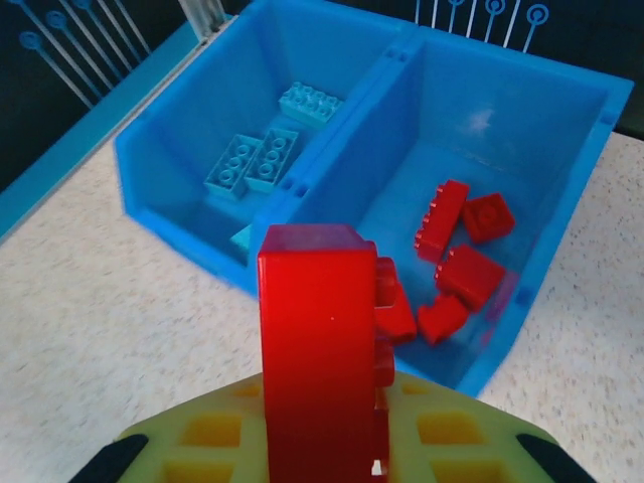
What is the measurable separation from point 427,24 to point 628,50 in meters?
0.175

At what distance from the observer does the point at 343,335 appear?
0.065 metres

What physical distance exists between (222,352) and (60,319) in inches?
6.55

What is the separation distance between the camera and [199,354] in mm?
329

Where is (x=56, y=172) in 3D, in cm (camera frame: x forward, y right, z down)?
(46.9, -32.1, -8.8)

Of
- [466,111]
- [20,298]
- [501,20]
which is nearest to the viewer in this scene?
[466,111]

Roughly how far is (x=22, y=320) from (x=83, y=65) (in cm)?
31.0

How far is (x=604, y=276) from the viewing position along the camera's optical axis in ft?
1.016

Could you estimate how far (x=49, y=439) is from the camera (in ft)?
1.036

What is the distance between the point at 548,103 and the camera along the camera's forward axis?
280 millimetres

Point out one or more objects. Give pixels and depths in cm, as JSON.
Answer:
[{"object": "binned red legos", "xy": [468, 272], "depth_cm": 29.2}]

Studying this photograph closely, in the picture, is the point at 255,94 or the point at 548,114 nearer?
the point at 548,114

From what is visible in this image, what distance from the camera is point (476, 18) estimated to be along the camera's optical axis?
1.188ft

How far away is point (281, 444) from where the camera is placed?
0.060m

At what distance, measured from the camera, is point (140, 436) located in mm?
62

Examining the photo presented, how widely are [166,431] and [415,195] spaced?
327mm

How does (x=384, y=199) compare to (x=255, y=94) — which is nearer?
(x=384, y=199)

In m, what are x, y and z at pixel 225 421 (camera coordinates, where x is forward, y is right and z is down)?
(0.070, -0.017, 0.031)
